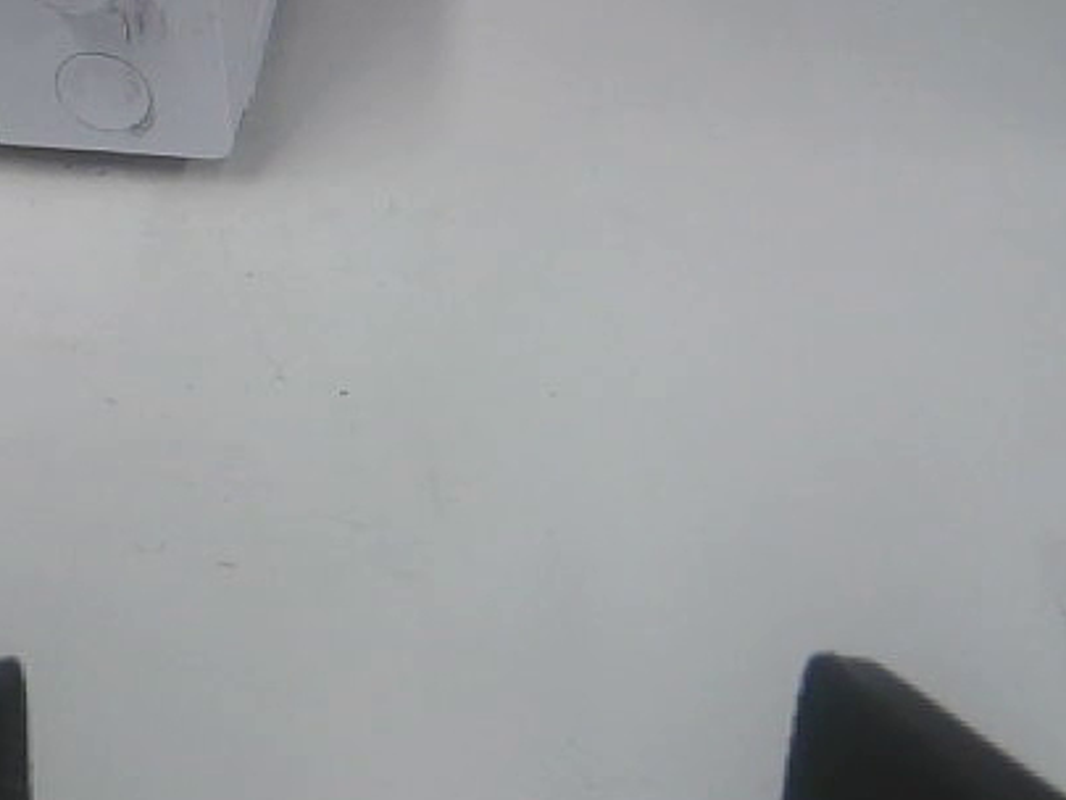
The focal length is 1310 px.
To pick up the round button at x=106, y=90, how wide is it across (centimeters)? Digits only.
3.4
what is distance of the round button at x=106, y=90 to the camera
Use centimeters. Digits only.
49.7
